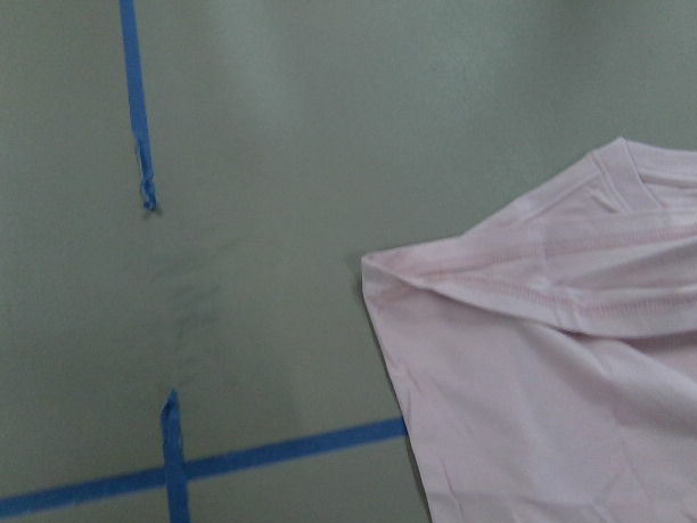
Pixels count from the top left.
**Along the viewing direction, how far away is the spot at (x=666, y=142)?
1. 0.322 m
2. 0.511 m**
1. 0.322 m

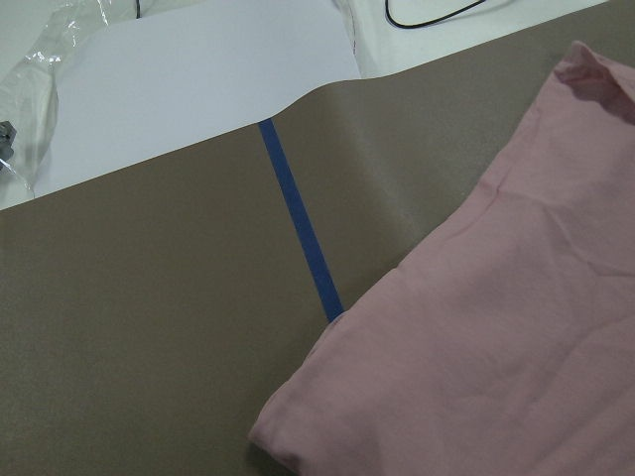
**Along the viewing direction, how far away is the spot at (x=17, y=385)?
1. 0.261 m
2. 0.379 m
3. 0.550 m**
1. 0.261 m

